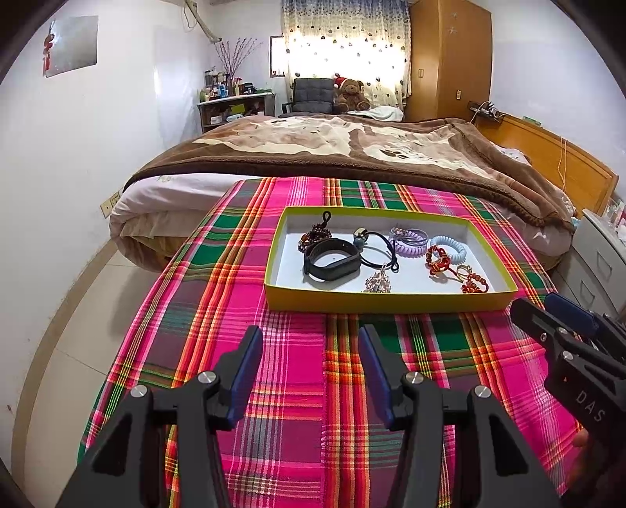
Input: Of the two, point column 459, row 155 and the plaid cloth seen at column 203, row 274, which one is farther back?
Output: Point column 459, row 155
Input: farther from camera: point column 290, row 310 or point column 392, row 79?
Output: Point column 392, row 79
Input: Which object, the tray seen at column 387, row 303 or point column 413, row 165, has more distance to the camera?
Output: Point column 413, row 165
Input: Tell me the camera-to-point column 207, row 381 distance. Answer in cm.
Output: ~7.2 cm
